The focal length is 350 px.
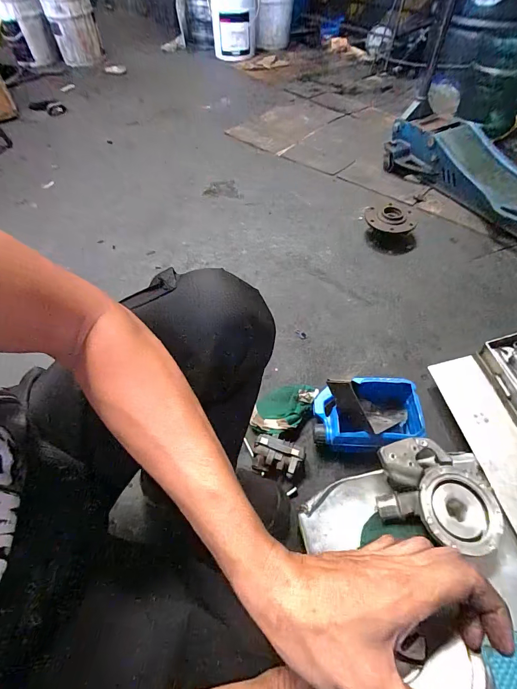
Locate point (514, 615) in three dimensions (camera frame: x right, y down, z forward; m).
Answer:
(0.419, 0.443, 0.569)

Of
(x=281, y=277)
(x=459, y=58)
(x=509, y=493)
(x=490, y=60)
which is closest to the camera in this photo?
(x=509, y=493)

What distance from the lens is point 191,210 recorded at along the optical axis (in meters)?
1.30

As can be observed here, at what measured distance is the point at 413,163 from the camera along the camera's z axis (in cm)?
135.4

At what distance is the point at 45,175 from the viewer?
1.48 meters

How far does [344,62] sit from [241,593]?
268.0 centimetres

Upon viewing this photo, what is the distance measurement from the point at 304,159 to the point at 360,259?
2.109 ft

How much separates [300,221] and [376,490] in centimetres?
91.0

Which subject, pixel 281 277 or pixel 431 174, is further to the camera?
pixel 431 174

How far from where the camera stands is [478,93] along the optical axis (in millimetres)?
1592

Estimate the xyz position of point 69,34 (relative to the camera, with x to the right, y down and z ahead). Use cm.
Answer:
(-97.0, -159.0, 178.8)

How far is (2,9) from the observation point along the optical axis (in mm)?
1742

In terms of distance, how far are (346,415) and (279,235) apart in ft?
2.33

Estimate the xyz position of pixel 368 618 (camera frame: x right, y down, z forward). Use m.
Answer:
(0.064, 0.159, 0.202)

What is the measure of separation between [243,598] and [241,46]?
8.474 ft

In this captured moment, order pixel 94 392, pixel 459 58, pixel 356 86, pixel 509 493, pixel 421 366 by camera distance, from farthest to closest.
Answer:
pixel 356 86
pixel 459 58
pixel 421 366
pixel 509 493
pixel 94 392

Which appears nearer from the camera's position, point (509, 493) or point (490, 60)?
point (509, 493)

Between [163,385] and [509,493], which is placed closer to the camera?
[163,385]

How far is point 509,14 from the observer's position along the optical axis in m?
1.61

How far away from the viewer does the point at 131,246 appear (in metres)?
1.15

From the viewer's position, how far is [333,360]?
0.89 metres

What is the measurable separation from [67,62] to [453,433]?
2.52 meters

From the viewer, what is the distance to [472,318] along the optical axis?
3.114ft
